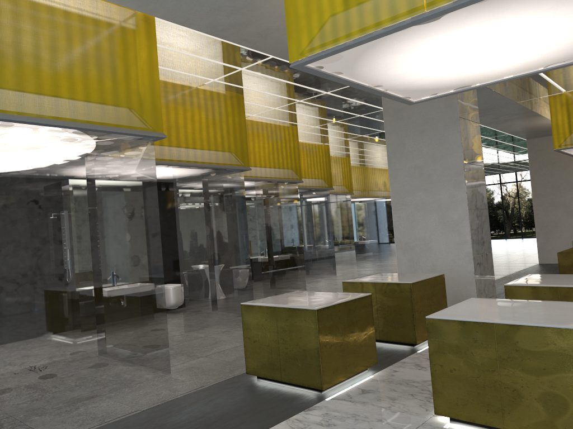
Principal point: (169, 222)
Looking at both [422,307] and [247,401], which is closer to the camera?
[247,401]

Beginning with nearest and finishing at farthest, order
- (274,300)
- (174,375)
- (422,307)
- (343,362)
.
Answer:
(343,362) < (274,300) < (174,375) < (422,307)

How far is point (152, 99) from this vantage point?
7783 millimetres

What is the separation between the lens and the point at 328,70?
5.96 m

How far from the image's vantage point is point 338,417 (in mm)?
5495

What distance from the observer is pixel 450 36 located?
5.13 m

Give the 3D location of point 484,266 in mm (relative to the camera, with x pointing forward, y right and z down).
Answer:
(10624, 6978, 1002)

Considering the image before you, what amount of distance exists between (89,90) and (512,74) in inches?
235

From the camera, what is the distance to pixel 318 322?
620cm

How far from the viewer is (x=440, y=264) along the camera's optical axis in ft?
35.0

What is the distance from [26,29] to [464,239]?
31.5 feet

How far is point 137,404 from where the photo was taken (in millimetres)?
6397

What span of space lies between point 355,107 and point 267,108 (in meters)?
3.00

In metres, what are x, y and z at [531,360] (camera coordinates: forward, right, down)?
(4.49, 3.40, 1.31)

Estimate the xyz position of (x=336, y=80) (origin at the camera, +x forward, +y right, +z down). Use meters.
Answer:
(6.30, 2.19, -1.87)

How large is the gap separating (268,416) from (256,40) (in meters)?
5.77

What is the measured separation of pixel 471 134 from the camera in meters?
10.7

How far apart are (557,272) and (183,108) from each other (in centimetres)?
1543

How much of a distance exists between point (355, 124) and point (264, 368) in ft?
43.9

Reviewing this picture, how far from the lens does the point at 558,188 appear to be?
19888mm

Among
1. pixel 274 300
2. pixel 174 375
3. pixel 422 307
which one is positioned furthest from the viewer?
pixel 422 307

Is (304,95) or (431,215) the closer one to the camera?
(431,215)

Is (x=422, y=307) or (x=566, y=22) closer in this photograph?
(x=566, y=22)
